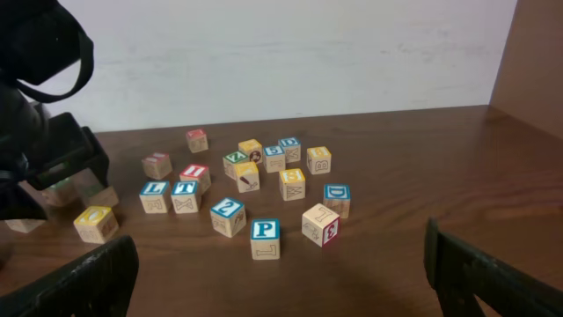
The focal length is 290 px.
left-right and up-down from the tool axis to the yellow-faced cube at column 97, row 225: 8.0 inches left and 5.0 inches down.
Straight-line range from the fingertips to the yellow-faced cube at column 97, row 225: 11.8 inches.
